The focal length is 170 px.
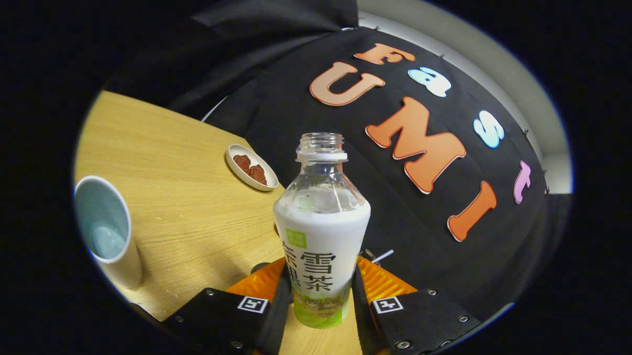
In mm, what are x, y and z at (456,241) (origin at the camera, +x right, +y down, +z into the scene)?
(550, 279, 455)

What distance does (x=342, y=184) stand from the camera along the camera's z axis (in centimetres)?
9.3

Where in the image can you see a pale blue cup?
(106, 230)

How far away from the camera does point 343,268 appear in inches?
3.53

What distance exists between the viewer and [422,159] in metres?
0.528

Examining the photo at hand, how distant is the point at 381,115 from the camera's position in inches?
23.38

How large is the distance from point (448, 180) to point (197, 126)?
2.964ft

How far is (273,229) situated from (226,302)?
0.975ft

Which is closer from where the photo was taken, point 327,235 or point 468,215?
point 327,235

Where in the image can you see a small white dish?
(251,166)

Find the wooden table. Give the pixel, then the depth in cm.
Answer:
[193,201], 25.7 cm

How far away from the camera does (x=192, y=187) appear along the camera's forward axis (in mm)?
281

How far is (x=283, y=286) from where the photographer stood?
0.088 meters

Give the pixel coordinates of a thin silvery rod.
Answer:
(382, 256)

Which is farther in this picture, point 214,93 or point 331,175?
point 214,93

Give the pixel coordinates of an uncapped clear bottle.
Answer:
(321, 238)

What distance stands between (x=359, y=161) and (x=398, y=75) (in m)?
0.563

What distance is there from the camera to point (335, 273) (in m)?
0.088

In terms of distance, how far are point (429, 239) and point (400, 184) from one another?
0.878 ft

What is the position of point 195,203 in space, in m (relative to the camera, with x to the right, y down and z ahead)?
(-0.223, 0.051, 0.258)

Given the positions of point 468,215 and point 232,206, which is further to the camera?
point 468,215

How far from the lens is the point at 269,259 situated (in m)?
0.269
